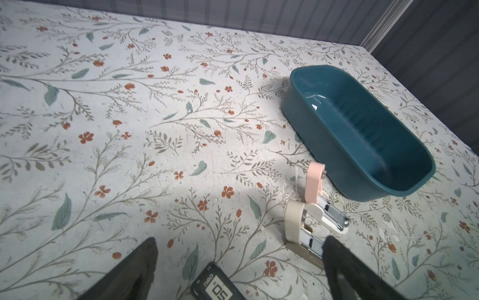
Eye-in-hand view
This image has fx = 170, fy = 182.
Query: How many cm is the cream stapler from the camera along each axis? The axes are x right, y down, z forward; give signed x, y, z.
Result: (7.3, 10.1, 19.2)
